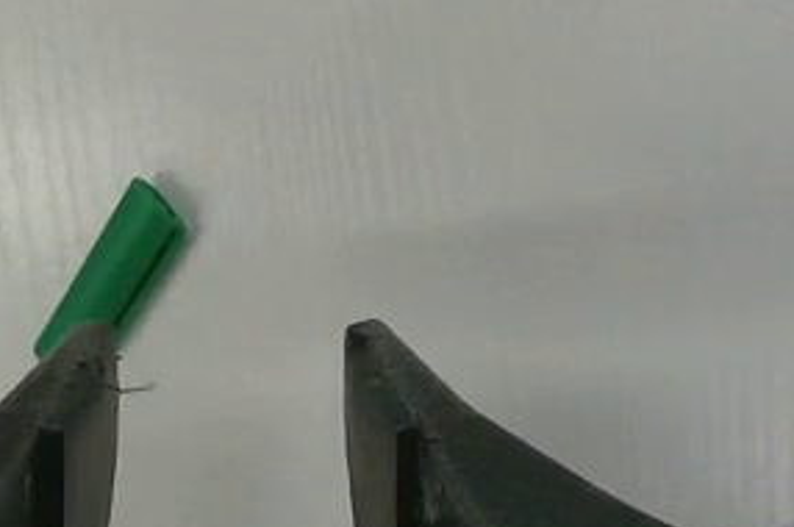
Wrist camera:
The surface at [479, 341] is 0.0 centimeters above the table.
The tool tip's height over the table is 6.5 centimeters.
